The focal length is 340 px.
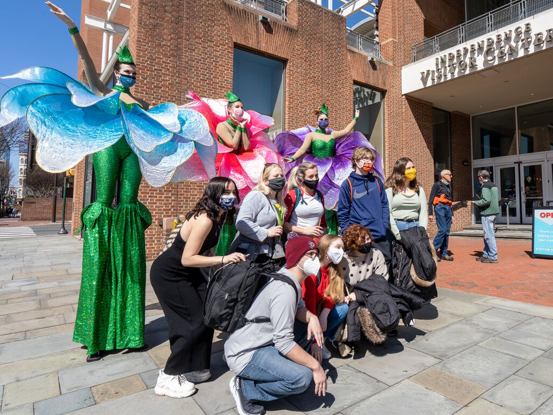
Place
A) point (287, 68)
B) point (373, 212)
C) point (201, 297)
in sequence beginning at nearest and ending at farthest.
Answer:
1. point (201, 297)
2. point (373, 212)
3. point (287, 68)

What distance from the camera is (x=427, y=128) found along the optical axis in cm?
1381

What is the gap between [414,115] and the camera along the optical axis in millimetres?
13421

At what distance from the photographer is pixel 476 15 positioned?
50.9 feet

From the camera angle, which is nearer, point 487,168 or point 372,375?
point 372,375

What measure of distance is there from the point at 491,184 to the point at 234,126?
6.62 metres

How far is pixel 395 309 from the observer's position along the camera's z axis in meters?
2.82

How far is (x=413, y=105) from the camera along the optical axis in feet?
44.2

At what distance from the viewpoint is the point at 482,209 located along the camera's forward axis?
767cm

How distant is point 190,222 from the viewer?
2.46m

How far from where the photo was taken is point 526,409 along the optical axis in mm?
2086

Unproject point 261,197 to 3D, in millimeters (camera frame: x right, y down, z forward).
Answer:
(-133, -88, 2976)

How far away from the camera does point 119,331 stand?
9.61ft

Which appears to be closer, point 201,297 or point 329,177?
point 201,297

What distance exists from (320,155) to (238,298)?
279 cm

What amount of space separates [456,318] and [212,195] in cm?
318

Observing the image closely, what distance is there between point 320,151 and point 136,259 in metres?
2.60

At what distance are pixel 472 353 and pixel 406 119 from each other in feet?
38.6

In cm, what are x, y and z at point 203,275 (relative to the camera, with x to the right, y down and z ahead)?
(-56, 53, 259)

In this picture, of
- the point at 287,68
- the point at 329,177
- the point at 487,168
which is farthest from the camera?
the point at 487,168

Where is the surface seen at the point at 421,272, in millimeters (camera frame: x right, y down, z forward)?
(1473, 658, 3391)

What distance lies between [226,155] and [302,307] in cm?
184

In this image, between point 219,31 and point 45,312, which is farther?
point 219,31
